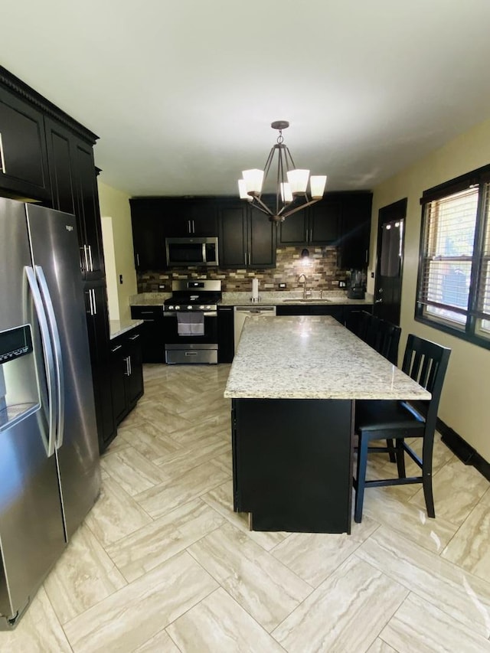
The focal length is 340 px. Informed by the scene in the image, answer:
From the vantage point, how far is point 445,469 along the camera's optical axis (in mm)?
2355

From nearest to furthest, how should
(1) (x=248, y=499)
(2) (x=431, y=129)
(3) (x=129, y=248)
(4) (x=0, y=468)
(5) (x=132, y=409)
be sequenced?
(4) (x=0, y=468)
(1) (x=248, y=499)
(2) (x=431, y=129)
(5) (x=132, y=409)
(3) (x=129, y=248)

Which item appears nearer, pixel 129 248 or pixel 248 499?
pixel 248 499

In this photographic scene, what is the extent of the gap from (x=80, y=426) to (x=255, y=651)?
1288mm

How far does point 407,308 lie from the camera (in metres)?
3.52

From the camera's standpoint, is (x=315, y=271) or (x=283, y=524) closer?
(x=283, y=524)

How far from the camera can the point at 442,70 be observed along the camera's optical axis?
170 centimetres

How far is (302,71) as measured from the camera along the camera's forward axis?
1.70 m

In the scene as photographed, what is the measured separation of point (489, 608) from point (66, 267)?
2.44 meters

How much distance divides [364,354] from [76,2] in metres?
2.09

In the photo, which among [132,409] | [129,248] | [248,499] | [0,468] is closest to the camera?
[0,468]

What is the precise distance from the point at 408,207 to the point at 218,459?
3.03 m

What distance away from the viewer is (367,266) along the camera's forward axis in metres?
4.80

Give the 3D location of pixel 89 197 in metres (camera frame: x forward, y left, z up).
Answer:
(2.47, 1.12, 0.94)

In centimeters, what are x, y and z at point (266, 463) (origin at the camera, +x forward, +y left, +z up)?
(173, -11, -69)

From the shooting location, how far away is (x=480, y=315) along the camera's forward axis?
7.91ft

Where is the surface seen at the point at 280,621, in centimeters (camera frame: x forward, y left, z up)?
(136, -14, -118)

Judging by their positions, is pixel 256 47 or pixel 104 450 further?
pixel 104 450

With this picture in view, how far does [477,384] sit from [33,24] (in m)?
3.14

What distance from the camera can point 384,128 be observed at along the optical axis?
8.01ft

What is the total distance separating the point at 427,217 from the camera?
314cm

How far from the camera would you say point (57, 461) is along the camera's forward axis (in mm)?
1650

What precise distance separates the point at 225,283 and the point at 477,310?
135 inches
